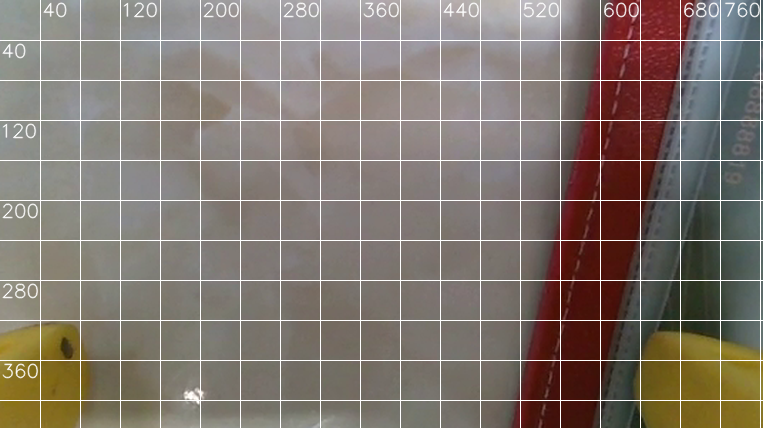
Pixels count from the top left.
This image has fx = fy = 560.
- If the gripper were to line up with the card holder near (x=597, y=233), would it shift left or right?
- I'd say right.
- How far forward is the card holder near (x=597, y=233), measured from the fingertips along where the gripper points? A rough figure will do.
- Close to 1 centimeter.
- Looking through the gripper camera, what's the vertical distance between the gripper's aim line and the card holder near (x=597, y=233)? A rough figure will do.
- About 2 centimeters up.
